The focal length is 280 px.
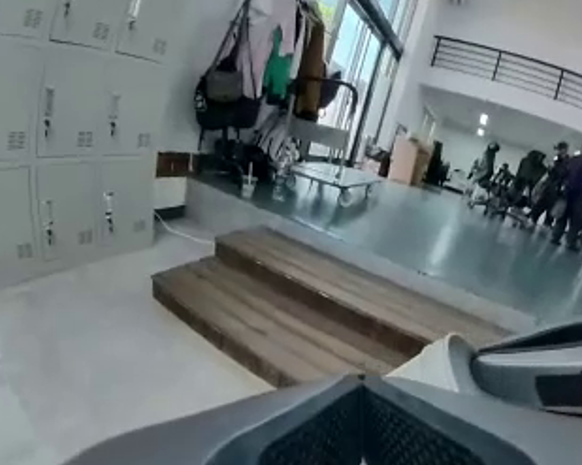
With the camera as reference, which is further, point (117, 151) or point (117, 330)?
point (117, 151)

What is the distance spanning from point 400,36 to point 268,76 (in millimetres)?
4560

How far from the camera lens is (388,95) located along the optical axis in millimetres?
5229

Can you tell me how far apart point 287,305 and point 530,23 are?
7.65m

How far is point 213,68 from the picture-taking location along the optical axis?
5.576ft

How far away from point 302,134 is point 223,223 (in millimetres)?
836

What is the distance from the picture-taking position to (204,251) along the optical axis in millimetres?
1671

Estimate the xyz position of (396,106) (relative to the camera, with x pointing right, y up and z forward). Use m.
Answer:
(2.027, 2.574, 5.159)

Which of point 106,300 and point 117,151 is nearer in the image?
point 106,300

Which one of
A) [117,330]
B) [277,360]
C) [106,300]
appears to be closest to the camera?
[277,360]

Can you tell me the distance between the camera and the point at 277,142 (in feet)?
7.63

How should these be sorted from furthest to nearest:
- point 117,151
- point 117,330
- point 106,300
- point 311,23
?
point 311,23 → point 117,151 → point 106,300 → point 117,330

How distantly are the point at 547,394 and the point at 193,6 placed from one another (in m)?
2.31

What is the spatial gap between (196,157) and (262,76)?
76.4cm

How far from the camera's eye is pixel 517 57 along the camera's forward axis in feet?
14.35

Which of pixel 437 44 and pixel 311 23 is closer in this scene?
pixel 311 23

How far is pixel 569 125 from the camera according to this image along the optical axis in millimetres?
4006

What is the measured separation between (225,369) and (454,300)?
3.216ft

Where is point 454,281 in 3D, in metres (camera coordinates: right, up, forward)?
(0.743, -0.226, 1.144)

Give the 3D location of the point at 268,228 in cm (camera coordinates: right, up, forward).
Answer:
(-12.9, 2.2, 162.3)

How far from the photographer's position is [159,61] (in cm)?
123.8

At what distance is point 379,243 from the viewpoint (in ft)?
4.71

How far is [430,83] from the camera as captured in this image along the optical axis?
5607mm
